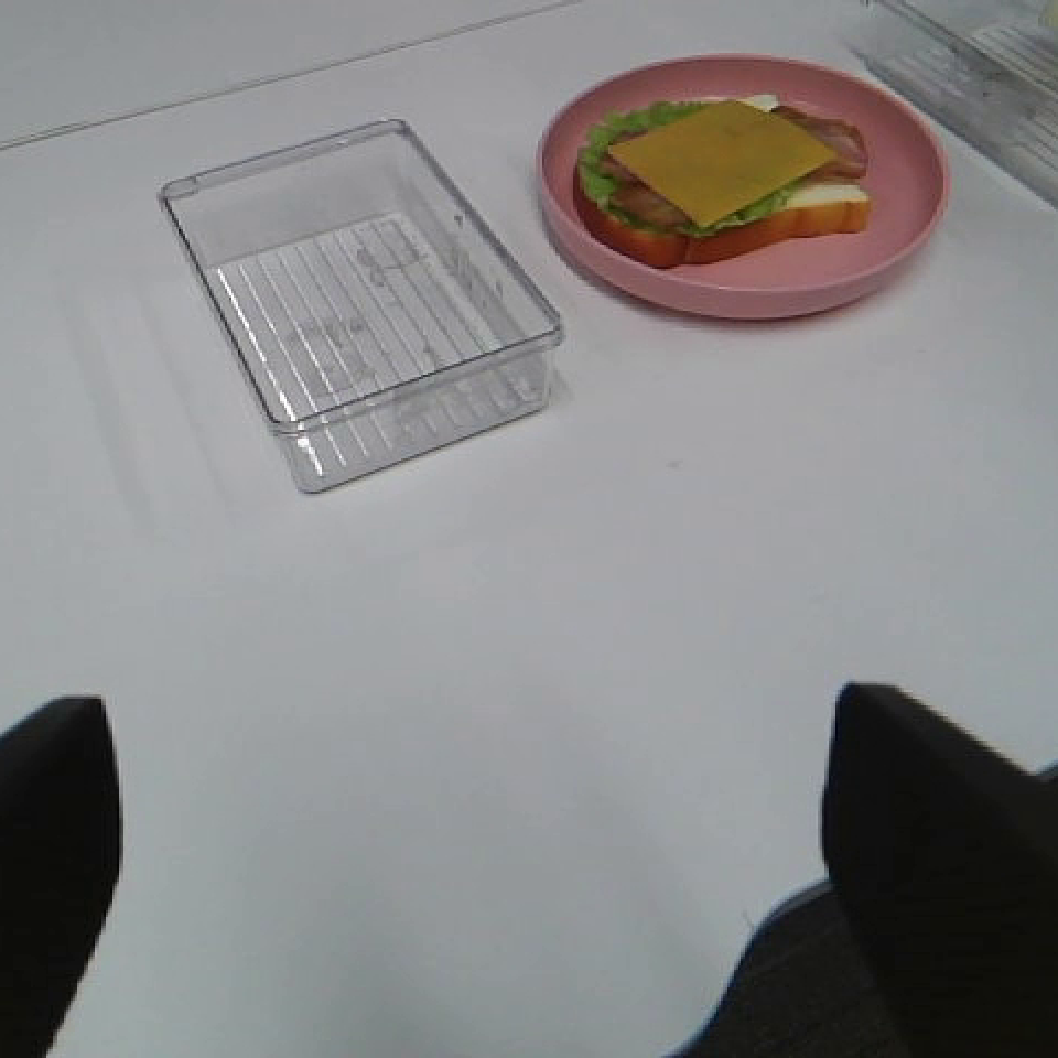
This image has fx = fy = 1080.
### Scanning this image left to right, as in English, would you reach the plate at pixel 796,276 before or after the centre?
after

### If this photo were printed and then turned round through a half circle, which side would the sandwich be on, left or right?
left

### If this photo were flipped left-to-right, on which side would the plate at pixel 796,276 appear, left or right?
left

